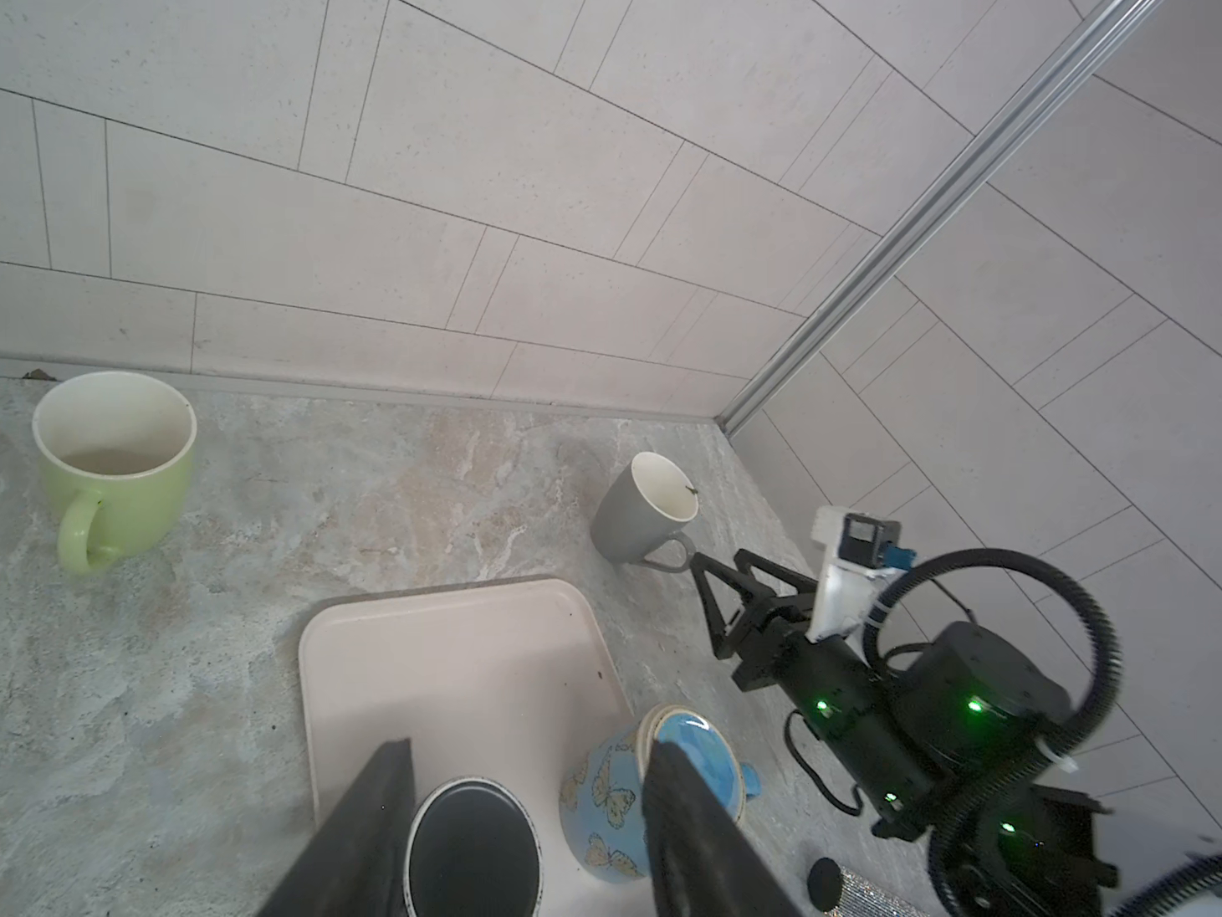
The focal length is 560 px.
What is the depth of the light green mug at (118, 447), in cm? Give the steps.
Actual size ≈ 11.7 cm
Opposite edges: (103, 371), (139, 552)
Apparent size = √((139 − 103)² + (552 − 371)²) = 185 px
Depth = focal length × actual size / apparent size = 560 × 11.7 / 185 = 35.4 cm
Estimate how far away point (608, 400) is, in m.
0.82
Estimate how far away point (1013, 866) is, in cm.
31.3
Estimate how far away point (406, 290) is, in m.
0.57
